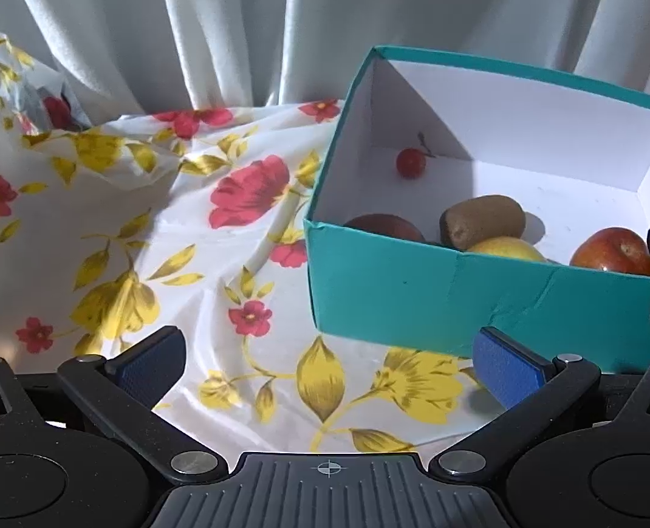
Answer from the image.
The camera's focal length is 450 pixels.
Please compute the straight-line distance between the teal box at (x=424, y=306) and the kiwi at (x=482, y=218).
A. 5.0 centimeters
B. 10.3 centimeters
B
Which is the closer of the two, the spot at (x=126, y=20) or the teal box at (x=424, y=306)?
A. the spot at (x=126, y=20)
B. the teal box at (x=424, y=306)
B
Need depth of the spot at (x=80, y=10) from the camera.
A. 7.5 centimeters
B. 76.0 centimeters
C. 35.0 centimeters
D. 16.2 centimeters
C
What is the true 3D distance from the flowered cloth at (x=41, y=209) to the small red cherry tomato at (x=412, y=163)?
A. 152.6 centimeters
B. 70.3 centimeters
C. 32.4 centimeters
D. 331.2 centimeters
C
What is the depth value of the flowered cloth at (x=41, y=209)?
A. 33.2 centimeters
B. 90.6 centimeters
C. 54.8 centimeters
A
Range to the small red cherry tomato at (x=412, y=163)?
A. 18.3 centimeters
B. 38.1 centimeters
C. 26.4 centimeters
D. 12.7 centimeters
B
